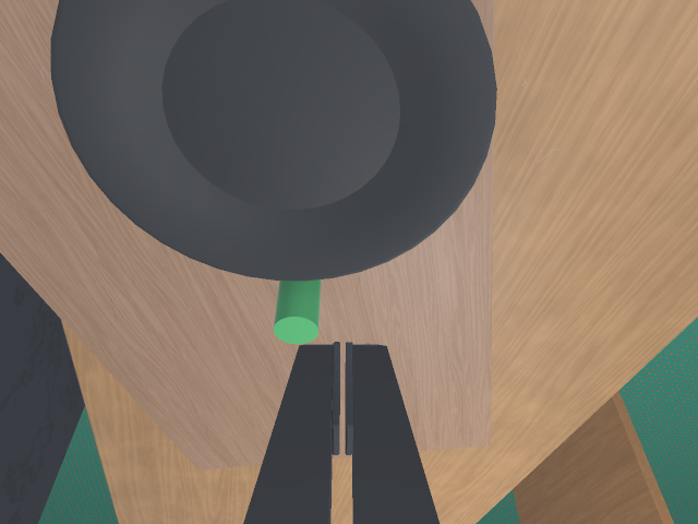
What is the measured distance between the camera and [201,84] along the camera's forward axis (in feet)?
0.984

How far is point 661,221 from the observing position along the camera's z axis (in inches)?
14.90

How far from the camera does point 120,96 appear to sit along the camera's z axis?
29.7cm

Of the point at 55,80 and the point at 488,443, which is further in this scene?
the point at 488,443

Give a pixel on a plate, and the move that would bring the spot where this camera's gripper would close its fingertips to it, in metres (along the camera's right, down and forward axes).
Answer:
(278, 123), offset (-0.042, -0.102, 0.216)

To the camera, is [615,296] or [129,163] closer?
[129,163]

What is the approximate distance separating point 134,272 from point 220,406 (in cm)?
21.0

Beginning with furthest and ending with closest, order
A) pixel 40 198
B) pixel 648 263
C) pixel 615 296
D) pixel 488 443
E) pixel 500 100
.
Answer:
pixel 488 443 > pixel 615 296 > pixel 648 263 > pixel 40 198 > pixel 500 100

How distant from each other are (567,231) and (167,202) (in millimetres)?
285

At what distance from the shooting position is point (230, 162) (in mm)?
337

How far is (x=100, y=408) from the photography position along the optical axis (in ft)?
1.856

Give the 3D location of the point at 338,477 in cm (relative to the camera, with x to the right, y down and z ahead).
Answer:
(-1.4, 28.5, 69.2)

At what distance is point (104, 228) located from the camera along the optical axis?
38.3 centimetres

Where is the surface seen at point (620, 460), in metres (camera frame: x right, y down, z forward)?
(0.796, 0.581, 1.534)

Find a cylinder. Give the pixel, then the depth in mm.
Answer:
[298, 311], 378 mm

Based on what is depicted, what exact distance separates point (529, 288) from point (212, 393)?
1.090ft

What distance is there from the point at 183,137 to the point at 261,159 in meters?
0.049

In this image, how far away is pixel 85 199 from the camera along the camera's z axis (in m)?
0.363

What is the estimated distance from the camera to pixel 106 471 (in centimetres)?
67.7
